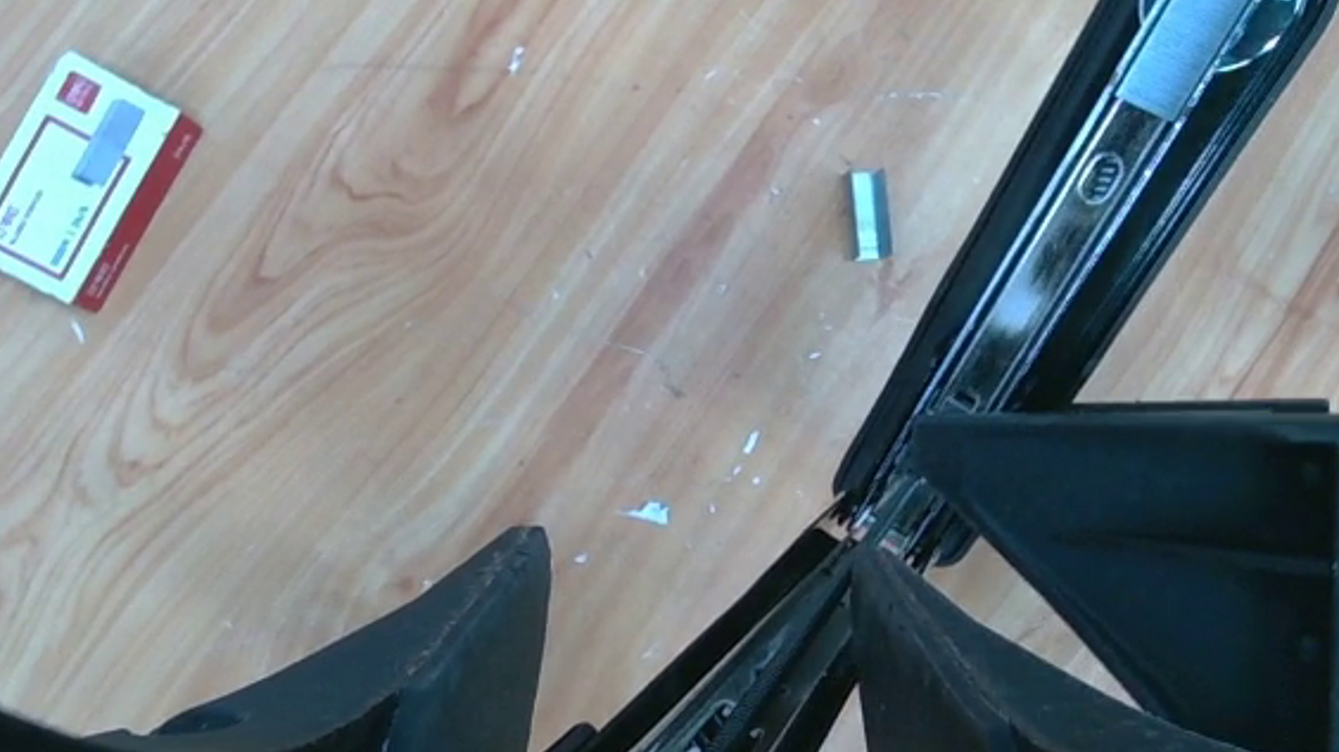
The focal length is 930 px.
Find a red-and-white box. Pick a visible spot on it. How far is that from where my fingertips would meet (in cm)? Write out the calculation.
Where the fingertips would meet: pixel (696, 558), depth ~ 14.9 cm
Red-and-white box: pixel (86, 171), depth ~ 27.7 cm
Ahead = object depth - fingertip depth = 27.7 - 14.9 = 12.8 cm
Right of the fingertips ~ -18.5 cm
Down from the fingertips ~ -10.0 cm
Distance = sqrt(ahead**2 + right**2 + down**2) = sqrt(12.8**2 + (-18.5)**2 + (-10.0)**2) = 24.6 cm
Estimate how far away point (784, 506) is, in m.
0.325
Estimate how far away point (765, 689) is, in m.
0.153
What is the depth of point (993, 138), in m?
0.337
